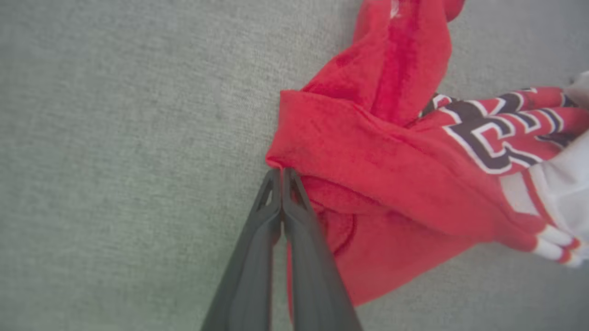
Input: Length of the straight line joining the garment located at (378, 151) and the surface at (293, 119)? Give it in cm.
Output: 4.2
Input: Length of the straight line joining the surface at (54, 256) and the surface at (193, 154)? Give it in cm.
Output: 7.6
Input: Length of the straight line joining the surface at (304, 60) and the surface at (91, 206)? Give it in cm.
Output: 13.0
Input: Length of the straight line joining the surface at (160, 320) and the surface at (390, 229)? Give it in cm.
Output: 11.7
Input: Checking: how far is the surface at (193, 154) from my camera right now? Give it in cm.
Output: 11.1
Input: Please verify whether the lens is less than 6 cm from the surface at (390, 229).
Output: Nope
